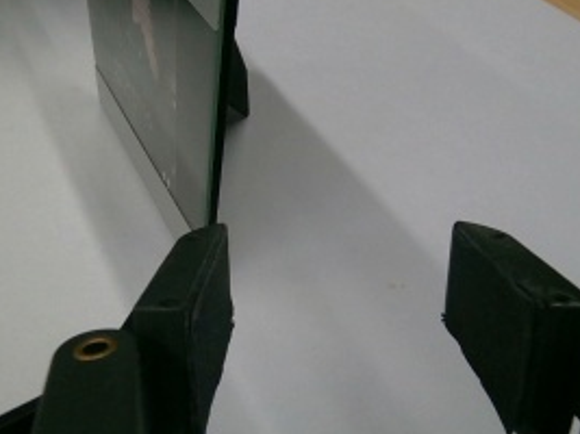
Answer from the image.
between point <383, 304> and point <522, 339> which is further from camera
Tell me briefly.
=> Point <383, 304> is the more distant one.
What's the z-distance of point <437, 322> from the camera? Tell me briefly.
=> 8.4 inches, roughly.
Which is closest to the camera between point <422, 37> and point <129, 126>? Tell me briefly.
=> Point <129, 126> is closer to the camera.
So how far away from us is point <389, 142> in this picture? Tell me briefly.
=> Approximately 11.0 inches.
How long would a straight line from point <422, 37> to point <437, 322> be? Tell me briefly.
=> Somewhere around 8.6 inches.
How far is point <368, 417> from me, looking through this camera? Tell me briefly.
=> I'd say 7.5 inches.
